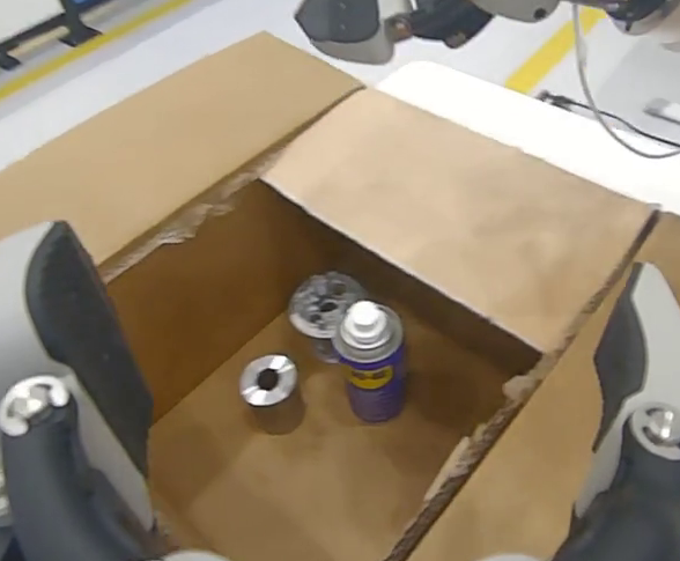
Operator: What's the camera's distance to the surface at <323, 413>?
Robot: Maybe 16.9 inches.
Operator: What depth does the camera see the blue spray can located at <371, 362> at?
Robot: Looks like 13.6 inches.
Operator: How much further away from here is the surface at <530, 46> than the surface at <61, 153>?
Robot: Close to 60.9 inches.
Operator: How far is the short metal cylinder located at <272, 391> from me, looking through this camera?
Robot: Estimated at 15.3 inches.
